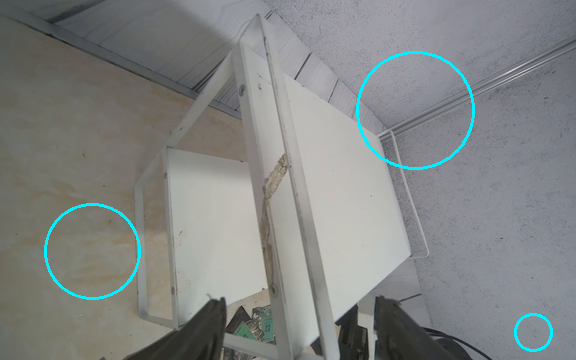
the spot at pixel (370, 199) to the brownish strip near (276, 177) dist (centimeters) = 15.8
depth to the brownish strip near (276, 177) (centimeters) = 13.7
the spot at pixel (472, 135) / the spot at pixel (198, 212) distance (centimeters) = 86.2
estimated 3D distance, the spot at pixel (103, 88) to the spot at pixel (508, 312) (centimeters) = 111.5
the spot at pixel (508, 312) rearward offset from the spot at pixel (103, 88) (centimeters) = 23.2
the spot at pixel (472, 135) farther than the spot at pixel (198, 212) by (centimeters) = 41.9
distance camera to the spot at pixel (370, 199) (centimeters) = 25.2
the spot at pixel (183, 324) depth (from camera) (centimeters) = 22.1
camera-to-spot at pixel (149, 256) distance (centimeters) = 34.3
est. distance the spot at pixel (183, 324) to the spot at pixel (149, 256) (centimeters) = 17.8
